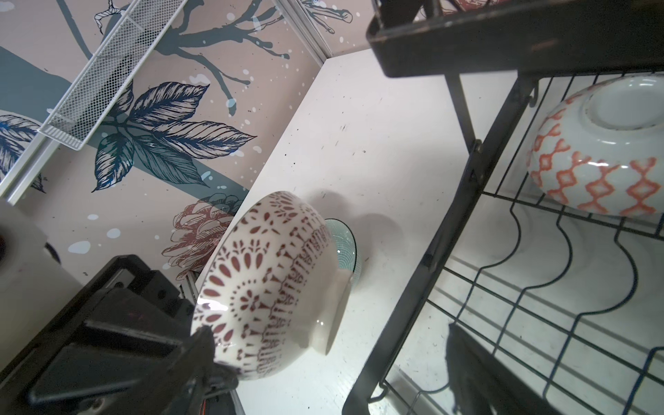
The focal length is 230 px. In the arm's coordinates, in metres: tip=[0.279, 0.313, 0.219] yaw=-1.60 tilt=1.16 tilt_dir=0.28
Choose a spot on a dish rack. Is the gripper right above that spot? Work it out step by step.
Dish rack: pixel (582, 257)
Going straight down, the gripper lands at: (450, 363)
Gap right in the image ≈ 0.130 m
Gap up in the image ≈ 0.070 m
Image right, in the arm's axes = (cos(yaw), sin(yaw)) = (cos(-1.60), sin(-1.60)) = (-0.029, -1.000)
Image up, in the arm's axes = (-sin(yaw), cos(yaw)) = (1.000, -0.029)
Move = gap right * image right + gap up * image up = 0.130 * (-0.029, -1.000) + 0.070 * (1.000, -0.029) = (0.066, -0.132) m
Target = tip + move = (0.279, 0.313) + (0.066, -0.132) = (0.345, 0.181) m
Length of the move = sqrt(0.066^2 + (-0.132)^2) = 0.148 m
Lined up (within 0.02 m)? 0.148 >= 0.02, so no
